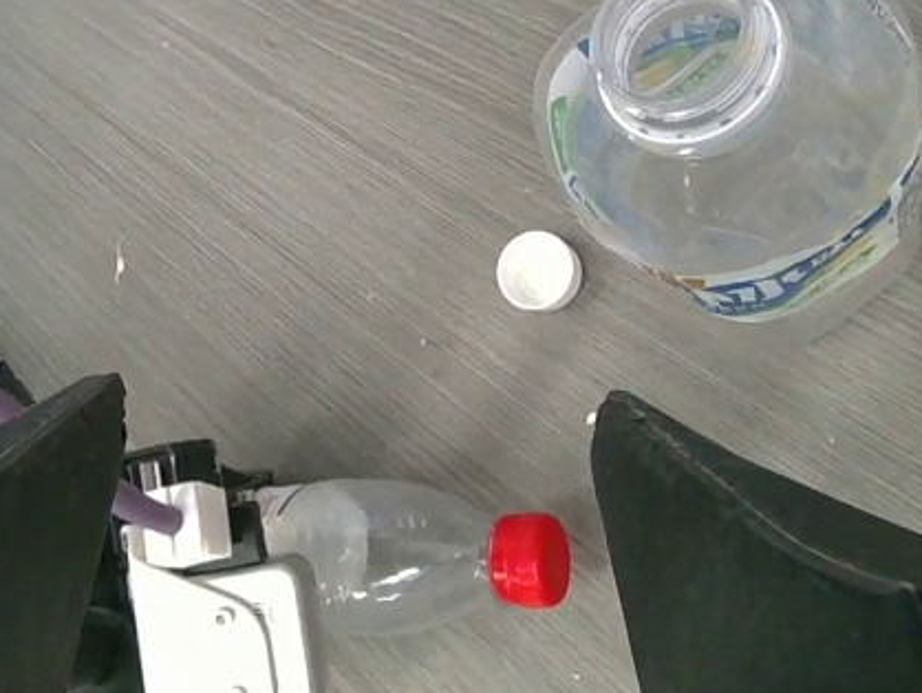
Which side edge of the image does the blue-label bottle at [766, 144] fail to be nearer to than the red cap at [530, 559], right or left?
Left
If I'm facing the camera, should I look to my left or right of the blue-label bottle at [766, 144] to find the red cap at [530, 559]?
Right
Suppose the lens is sharp at the distance of the blue-label bottle at [766, 144]. Is the white cap at [537, 274] blurry from being in front of the focus or behind the focus?
Behind the focus
If the arm drove the camera straight at either of the red cap at [530, 559] or the blue-label bottle at [766, 144] at the same speed, which would leave less time to stop before impact?
The blue-label bottle
Reading the photo as a north-up map, which of the blue-label bottle at [766, 144] or the red cap at [530, 559] would you reach first when walking in from its northern edge?
The blue-label bottle
